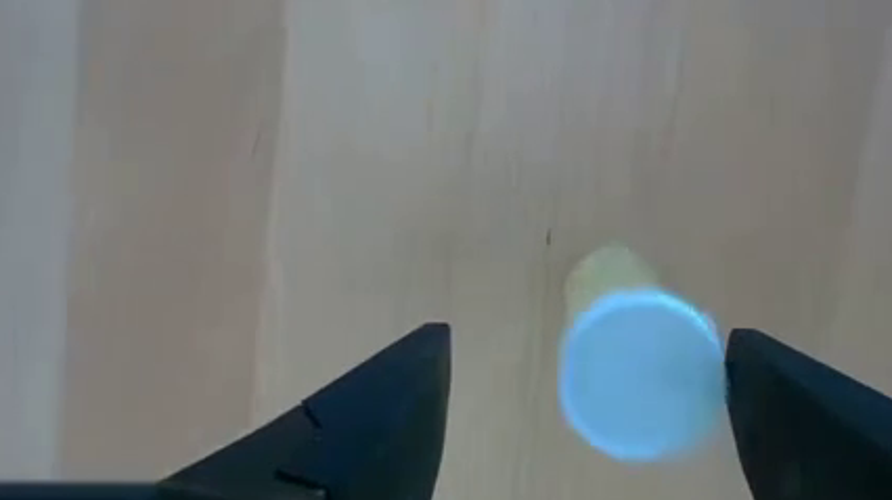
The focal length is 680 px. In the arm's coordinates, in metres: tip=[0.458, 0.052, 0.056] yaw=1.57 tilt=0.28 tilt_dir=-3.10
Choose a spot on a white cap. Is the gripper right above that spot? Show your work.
White cap: at (641, 350)
Going straight down, the gripper lands at: (592, 360)
Offset right in the image: about 0.008 m
Offset up in the image: about 0.002 m
Image right, in the arm's axes = (cos(yaw), sin(yaw)) = (cos(1.57), sin(1.57)) = (0.001, 1.000)
Image up, in the arm's axes = (-sin(yaw), cos(yaw)) = (-1.000, 0.001)
Move = offset right * image right + offset up * image up = 0.008 * (0.001, 1.000) + 0.002 * (-1.000, 0.001) = (-0.002, 0.008) m
New position = tip + move = (0.458, 0.052) + (-0.002, 0.008) = (0.456, 0.060) m
Distance to move = sqrt((-0.002)^2 + 0.008^2) = 0.008 m
Lined up (within 0.02 m)? 0.008 < 0.02, so yes
